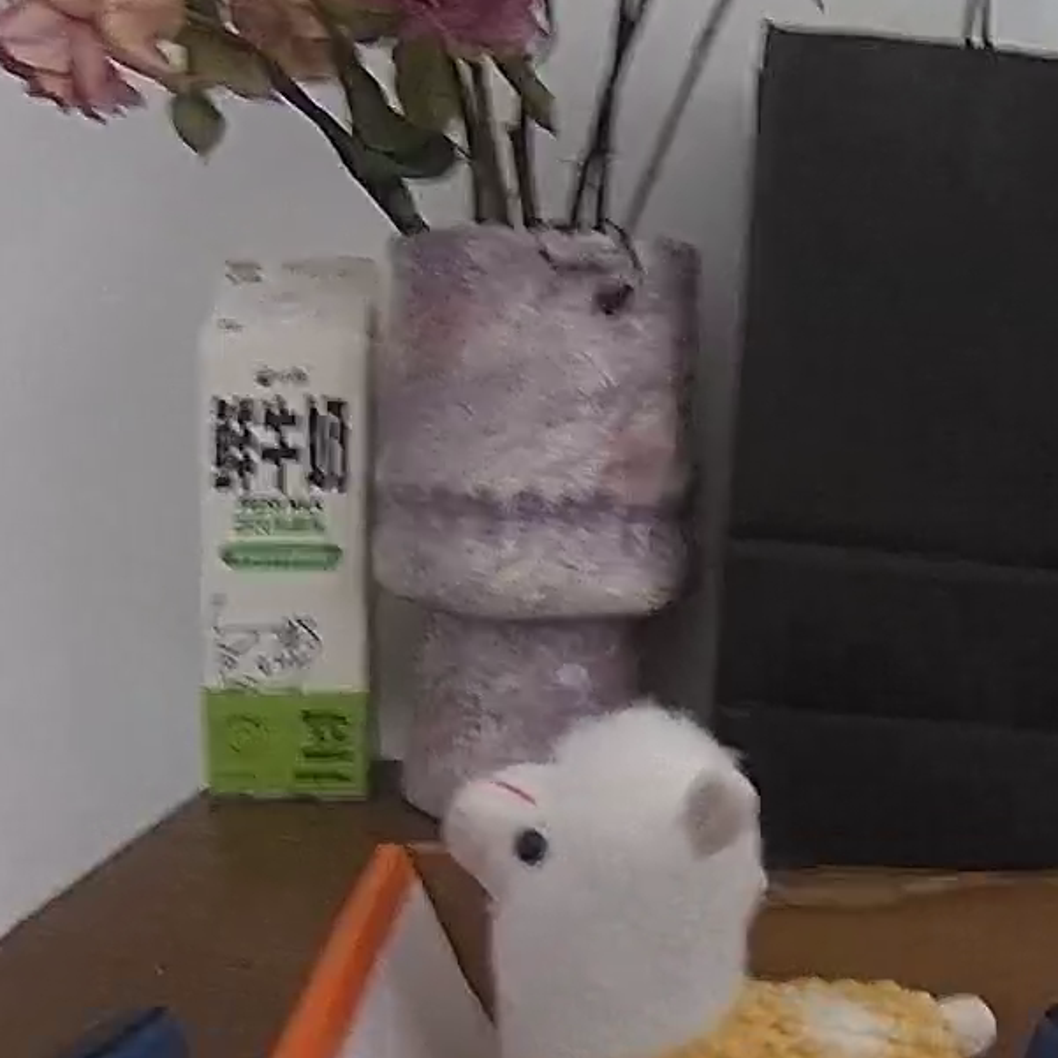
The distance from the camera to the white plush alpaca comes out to 25.2cm.
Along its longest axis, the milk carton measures 23.0cm.
